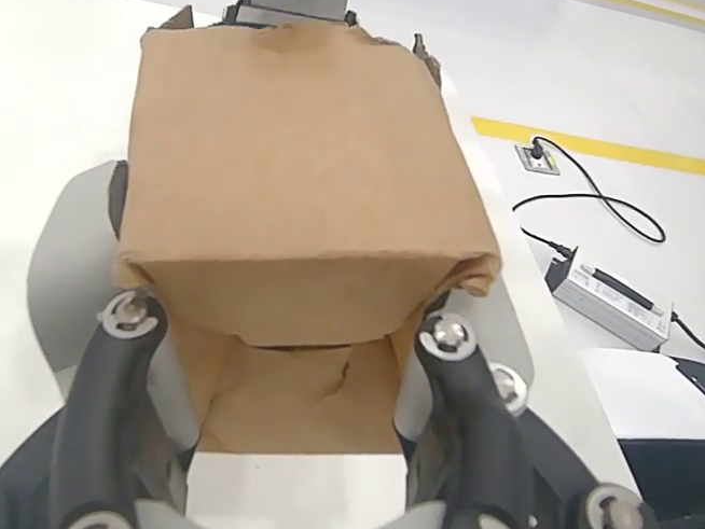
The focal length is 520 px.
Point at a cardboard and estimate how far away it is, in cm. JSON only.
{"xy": [305, 203], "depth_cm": 9.6}
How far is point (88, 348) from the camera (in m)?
0.086
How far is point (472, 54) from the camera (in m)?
2.087
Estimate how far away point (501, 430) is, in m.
0.074
